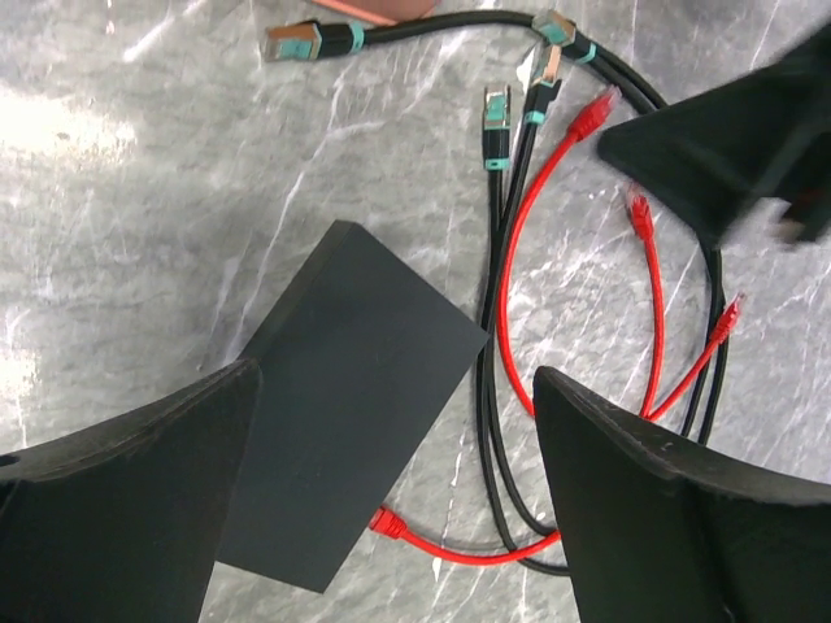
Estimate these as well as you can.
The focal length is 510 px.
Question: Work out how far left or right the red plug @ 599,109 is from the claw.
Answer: right by 11.4 cm

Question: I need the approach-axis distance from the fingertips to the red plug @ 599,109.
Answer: 20.6 cm

